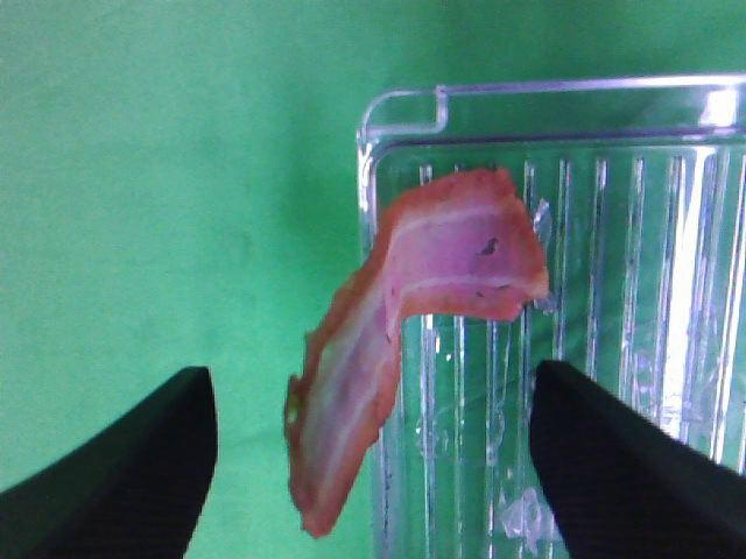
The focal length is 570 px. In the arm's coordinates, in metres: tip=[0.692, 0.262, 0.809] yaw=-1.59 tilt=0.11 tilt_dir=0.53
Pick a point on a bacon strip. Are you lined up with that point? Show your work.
Bacon strip: pixel (402, 303)
Going straight down, the gripper lands at: (372, 384)
Gap right in the picture ≈ 0.008 m
Gap up in the picture ≈ -0.002 m
Picture right, in the arm's axes = (cos(yaw), sin(yaw)) = (cos(-1.59), sin(-1.59)) = (-0.019, -1.000)
Picture up, in the arm's axes = (-sin(yaw), cos(yaw)) = (1.000, -0.019)
Move = gap right × picture right + gap up × picture up = 0.008 × (-0.019, -1.000) + (-0.002) × (1.000, -0.019) = (-0.002, -0.008) m
New position = tip + move = (0.692, 0.262) + (-0.002, -0.008) = (0.690, 0.254) m
Distance to move = √((-0.002)² + (-0.008)²) = 0.008 m
Lined up (within 0.02 m)? 0.008 < 0.02, so yes
